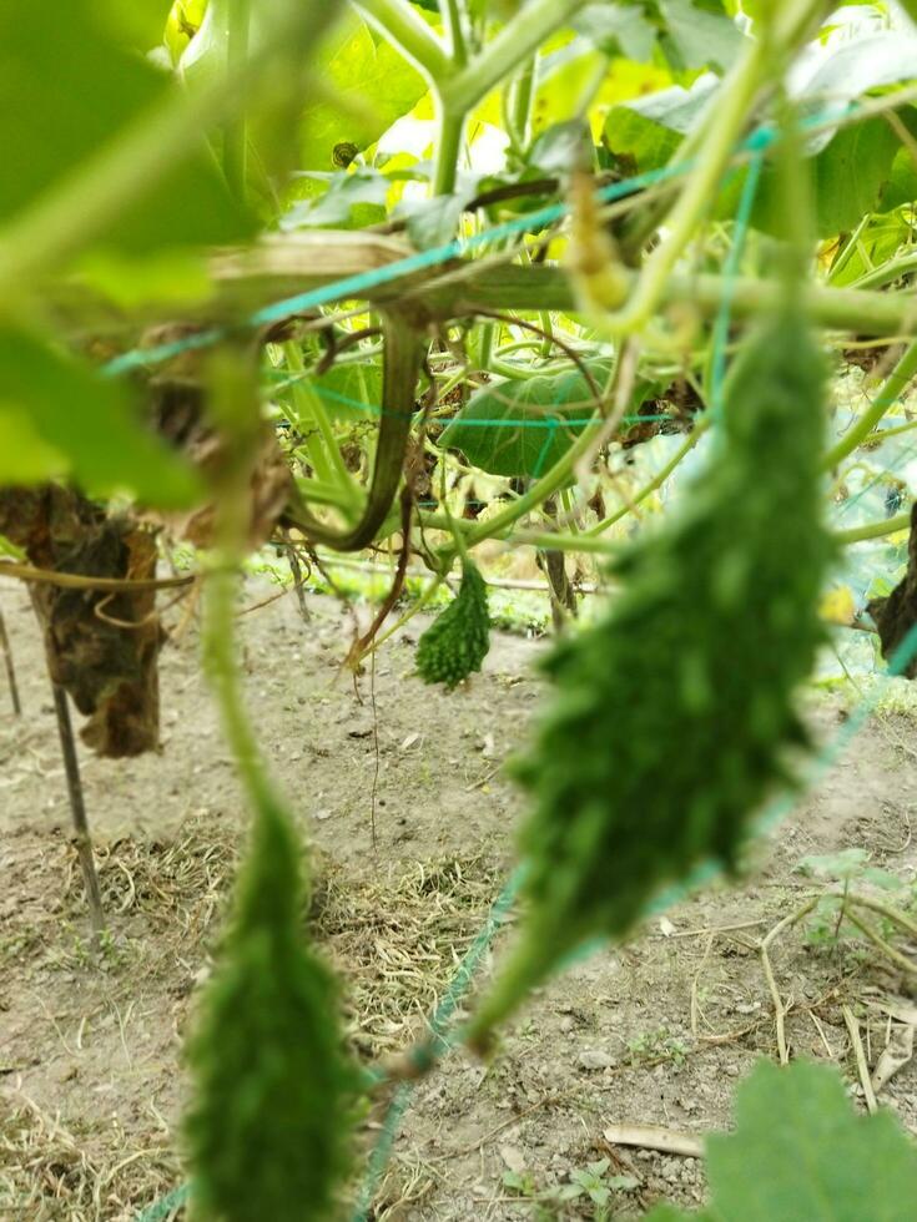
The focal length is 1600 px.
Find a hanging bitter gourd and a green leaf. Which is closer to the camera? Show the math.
Hanging bitter gourd: at (681, 673), depth ≈ 33.1 cm
Green leaf: at (529, 419), depth ≈ 84.9 cm
Depths: 33.1 < 84.9
Answer: hanging bitter gourd
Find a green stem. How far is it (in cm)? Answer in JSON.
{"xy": [384, 445], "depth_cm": 58.4}
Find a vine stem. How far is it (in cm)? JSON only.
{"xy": [228, 572], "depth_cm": 32.5}
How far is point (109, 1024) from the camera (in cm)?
100.5
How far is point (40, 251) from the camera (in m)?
0.327
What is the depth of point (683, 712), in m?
0.332
